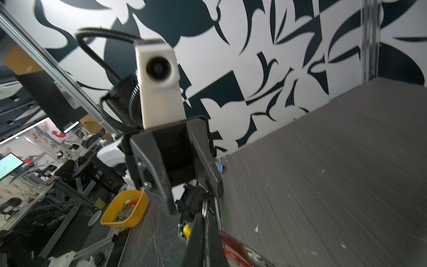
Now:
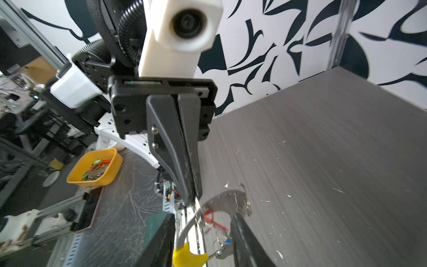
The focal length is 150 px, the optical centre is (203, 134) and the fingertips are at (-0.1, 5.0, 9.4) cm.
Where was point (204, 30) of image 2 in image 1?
[170, 69]
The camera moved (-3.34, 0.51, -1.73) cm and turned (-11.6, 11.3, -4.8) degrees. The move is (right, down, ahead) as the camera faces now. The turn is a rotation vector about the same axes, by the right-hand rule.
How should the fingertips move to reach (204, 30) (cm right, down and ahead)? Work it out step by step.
In image 1: (170, 69)
Lens distortion: small
Corrected for the turn = (170, 69) rotated by (11.6, -11.3, 4.8) degrees = (139, 18)
Parallax in x = 139 - 204 = -65 px
Pixels from centre = 139 - 203 = -64 px
Depth = (focal length * move right - pixels from centre * move ahead) / parallax = (150 * (-3.34) - (-64) * (-1.73)) / (-65) = (-501 - 110.72) / (-65) = -611.72 / (-65) = 9.4 cm
Right of the camera ~ 0.1 cm
Down from the camera ~ -6.2 cm
From the fingertips = (right, down, depth) - fingertips = (0.1, -6.2, 9.4) - (-0.1, 5.0, 9.4) = (0.2, -11.2, 0.0) cm
Between the fingers? no
